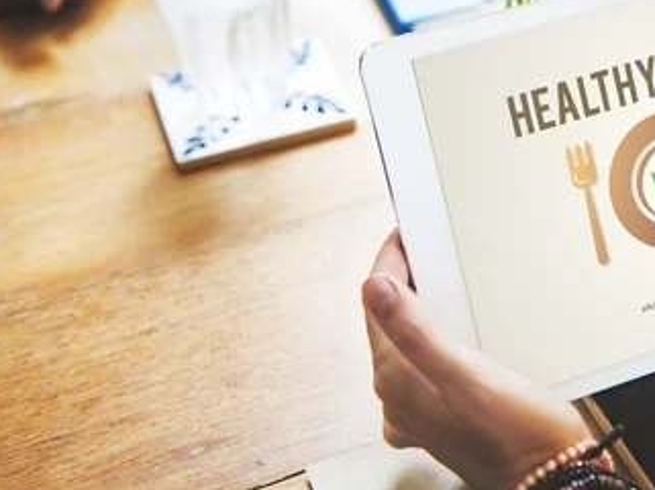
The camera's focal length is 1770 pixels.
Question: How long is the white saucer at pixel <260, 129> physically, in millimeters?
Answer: 97

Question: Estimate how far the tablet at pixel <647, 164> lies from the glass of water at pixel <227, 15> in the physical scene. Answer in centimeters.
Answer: 25.8

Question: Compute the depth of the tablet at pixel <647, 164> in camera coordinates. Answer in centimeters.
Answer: 73.7

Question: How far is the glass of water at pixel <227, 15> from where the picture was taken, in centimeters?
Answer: 87.9

